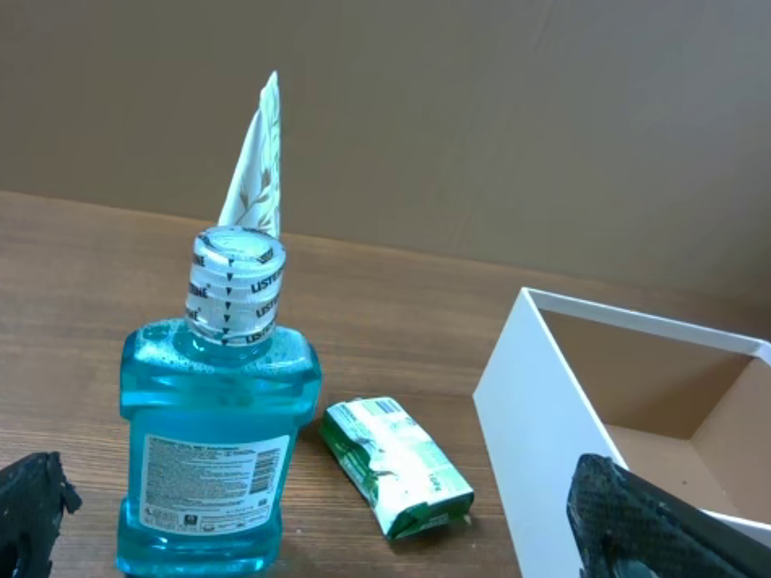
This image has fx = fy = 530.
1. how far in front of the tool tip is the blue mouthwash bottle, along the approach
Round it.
approximately 8 cm
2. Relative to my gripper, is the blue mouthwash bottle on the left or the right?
left
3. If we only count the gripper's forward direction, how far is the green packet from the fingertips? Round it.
approximately 15 cm
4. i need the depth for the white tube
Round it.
approximately 26 cm
